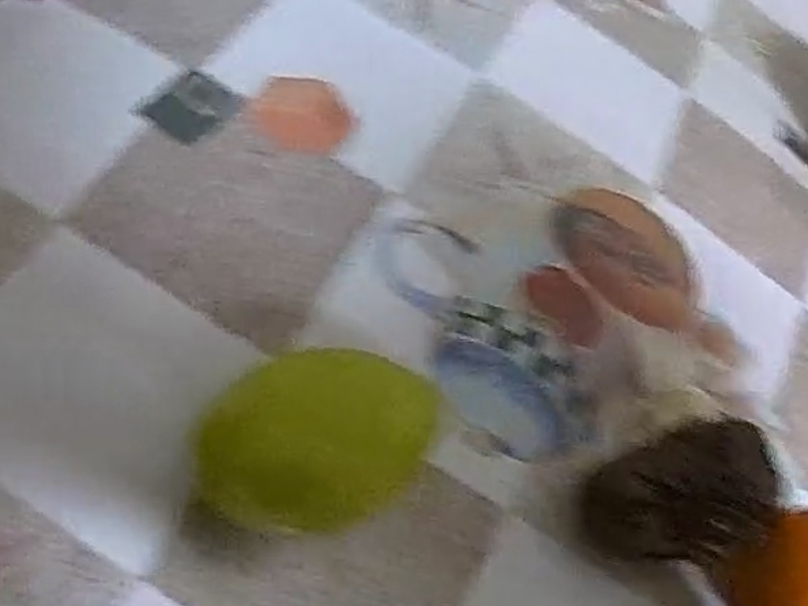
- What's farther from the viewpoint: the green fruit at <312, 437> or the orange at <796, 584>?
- I'd go with the orange.
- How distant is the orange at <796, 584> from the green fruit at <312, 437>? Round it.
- It comes to 13 cm.
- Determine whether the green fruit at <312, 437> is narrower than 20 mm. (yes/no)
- no
